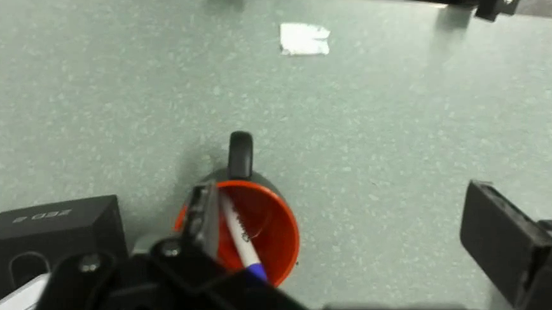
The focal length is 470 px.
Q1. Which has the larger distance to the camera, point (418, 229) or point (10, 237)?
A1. point (418, 229)

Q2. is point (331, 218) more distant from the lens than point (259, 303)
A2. yes

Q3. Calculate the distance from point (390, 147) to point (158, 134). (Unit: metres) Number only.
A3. 0.199

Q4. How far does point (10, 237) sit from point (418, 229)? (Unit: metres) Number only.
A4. 0.332

